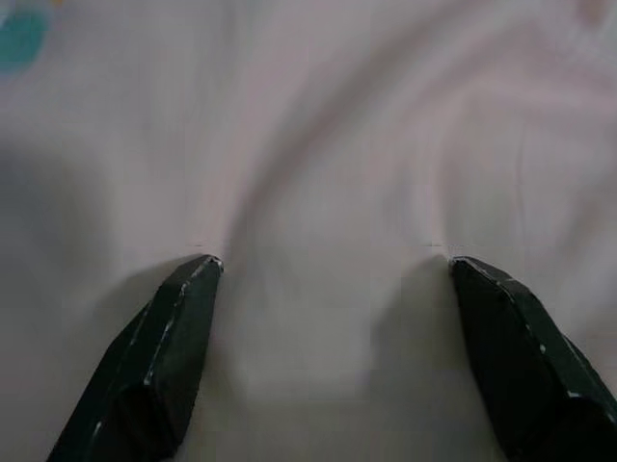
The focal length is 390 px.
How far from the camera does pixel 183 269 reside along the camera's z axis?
88 mm

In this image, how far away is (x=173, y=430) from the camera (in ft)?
0.25

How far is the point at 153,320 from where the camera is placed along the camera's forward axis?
76mm

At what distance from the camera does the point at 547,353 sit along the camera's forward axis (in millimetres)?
71

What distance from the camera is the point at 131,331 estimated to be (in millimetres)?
74
